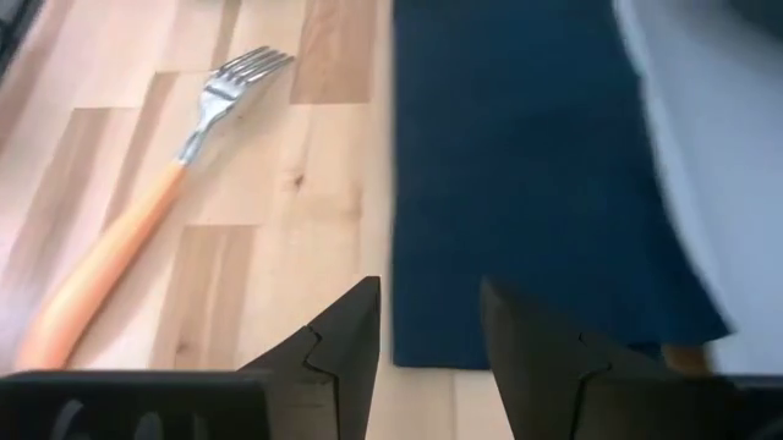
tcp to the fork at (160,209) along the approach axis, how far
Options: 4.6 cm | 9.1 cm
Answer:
9.1 cm
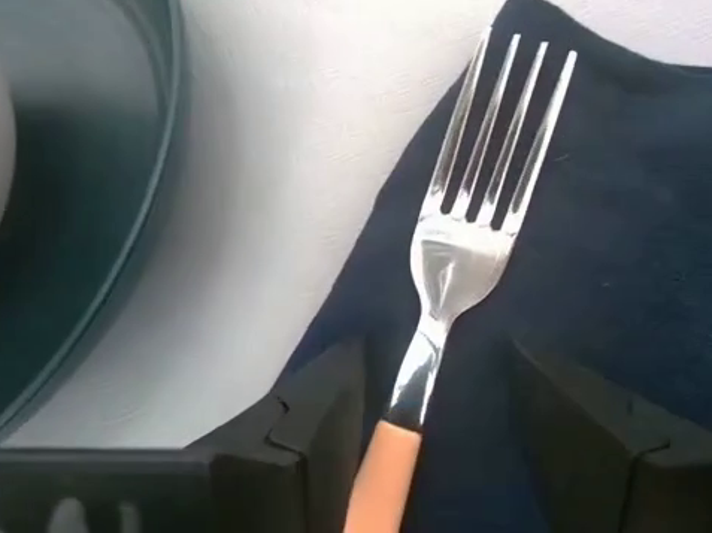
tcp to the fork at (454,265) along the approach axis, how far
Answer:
0.9 cm.
